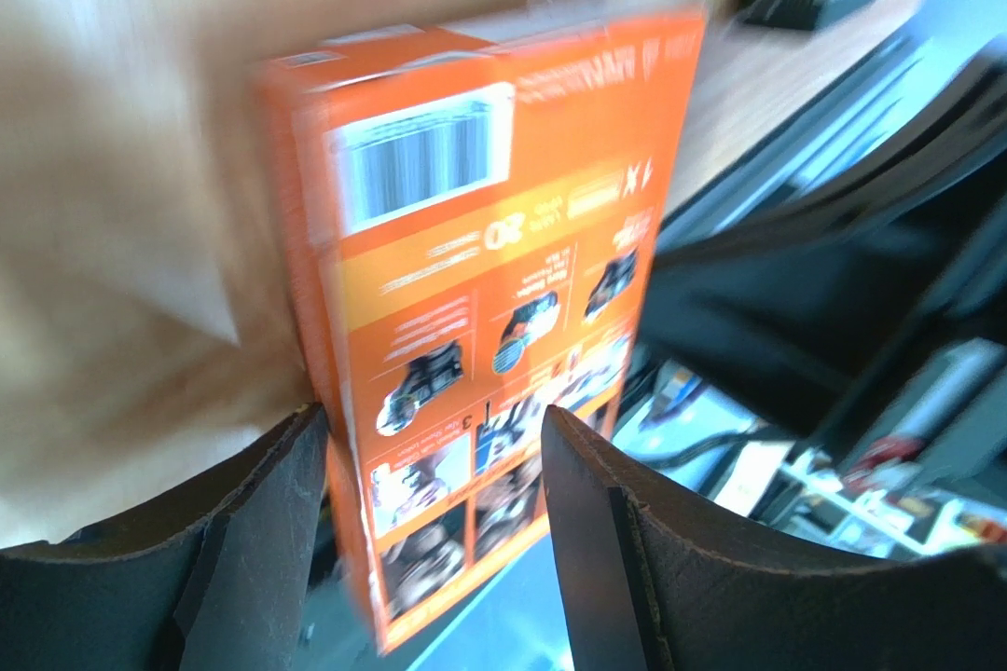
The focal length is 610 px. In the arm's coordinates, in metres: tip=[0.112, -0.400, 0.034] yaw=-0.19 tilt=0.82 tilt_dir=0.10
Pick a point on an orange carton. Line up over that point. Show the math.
Orange carton: at (474, 136)
Going straight down, the gripper lands at: (436, 418)
Error right in the image ≈ 0.003 m
Error up in the image ≈ 0.071 m
Image right, in the arm's axes = (cos(yaw), sin(yaw)) = (cos(-0.19), sin(-0.19)) = (0.982, -0.189)
Image up, in the arm's axes = (-sin(yaw), cos(yaw)) = (0.189, 0.982)
Move = error right × image right + error up × image up = 0.003 × (0.982, -0.189) + 0.071 × (0.189, 0.982) = (0.016, 0.069) m
New position = tip + move = (0.112, -0.400) + (0.016, 0.069) = (0.128, -0.331) m
Distance to move = √(0.016² + 0.069²) = 0.071 m
Lined up already (within 0.02 m)? 0.071 ≥ 0.02, so no
